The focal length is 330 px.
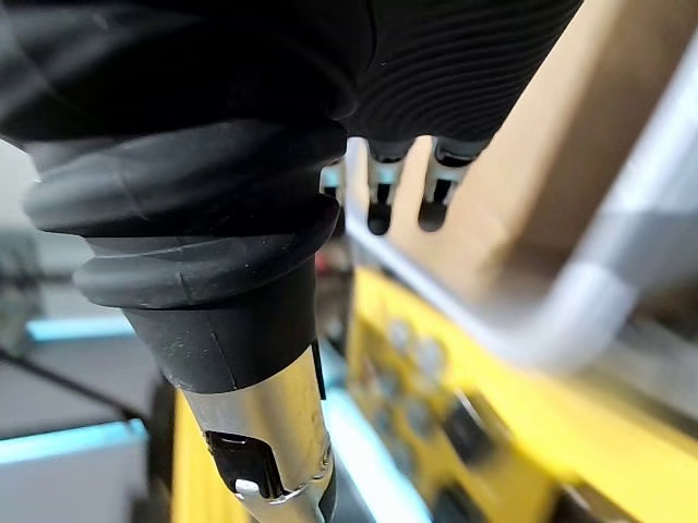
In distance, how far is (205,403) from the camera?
78 millimetres

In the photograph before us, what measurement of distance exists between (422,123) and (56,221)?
0.076 m

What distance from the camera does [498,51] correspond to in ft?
0.198

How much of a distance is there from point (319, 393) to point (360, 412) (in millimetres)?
990

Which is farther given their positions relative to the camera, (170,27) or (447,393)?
(447,393)

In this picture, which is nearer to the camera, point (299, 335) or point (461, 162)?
point (299, 335)

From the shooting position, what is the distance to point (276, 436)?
87 millimetres

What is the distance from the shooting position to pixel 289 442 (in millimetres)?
89

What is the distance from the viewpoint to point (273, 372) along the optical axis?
0.077m

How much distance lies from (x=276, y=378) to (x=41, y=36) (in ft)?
0.226

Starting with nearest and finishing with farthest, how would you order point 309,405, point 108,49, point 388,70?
point 108,49
point 388,70
point 309,405

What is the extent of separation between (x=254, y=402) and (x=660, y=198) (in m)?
0.213

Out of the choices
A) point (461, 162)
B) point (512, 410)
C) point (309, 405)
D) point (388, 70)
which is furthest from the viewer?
point (512, 410)

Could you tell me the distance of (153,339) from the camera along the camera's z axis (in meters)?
0.069

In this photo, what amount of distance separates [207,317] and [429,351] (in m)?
0.733

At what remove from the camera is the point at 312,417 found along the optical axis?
0.091 m

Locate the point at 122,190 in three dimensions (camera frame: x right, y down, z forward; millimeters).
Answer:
(-33, -13, 49)

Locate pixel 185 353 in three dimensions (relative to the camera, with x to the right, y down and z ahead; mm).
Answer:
(-33, 16, 69)

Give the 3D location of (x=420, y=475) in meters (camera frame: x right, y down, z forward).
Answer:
(0.179, 0.466, 0.774)

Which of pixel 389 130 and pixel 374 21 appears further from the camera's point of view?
pixel 389 130

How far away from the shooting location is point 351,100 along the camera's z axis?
0.199 feet

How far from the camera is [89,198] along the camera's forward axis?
0.166 feet
